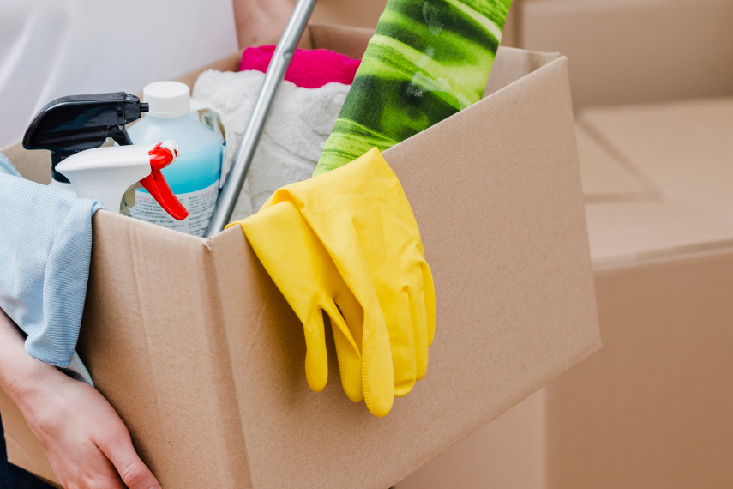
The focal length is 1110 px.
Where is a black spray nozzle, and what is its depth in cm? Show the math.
Position in the image: (82, 124)
Edges: (22, 144), (147, 104)
Size in pixels = √((147 - 22)² + (144 - 104)²) = 131 px
Physical size ≈ 12.0 cm
Distance = focal length × physical size / size in pixels = 1110 × 12.0 / 131 = 101.7 cm
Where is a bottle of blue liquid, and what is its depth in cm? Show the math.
Position in the image: (189, 164)
Edges: (168, 81), (189, 232)
Size in pixels = √((189 - 168)² + (232 - 81)²) = 152 px
Physical size ≈ 14.8 cm
Distance = focal length × physical size / size in pixels = 1110 × 14.8 / 152 = 108.1 cm
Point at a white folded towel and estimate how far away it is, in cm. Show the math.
Position in the image: (280, 129)
Edges: (213, 69), (309, 176)
Size in pixels = √((309 - 213)² + (176 - 69)²) = 144 px
Physical size ≈ 15.1 cm
Distance = focal length × physical size / size in pixels = 1110 × 15.1 / 144 = 116.4 cm
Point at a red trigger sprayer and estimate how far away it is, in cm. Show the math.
Position in the image: (123, 174)
Edges: (54, 167), (164, 178)
Size in pixels = √((164 - 54)² + (178 - 167)²) = 111 px
Physical size ≈ 9.7 cm
Distance = focal length × physical size / size in pixels = 1110 × 9.7 / 111 = 97.0 cm
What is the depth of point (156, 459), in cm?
100.4
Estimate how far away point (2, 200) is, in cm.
97.7
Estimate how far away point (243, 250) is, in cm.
89.1
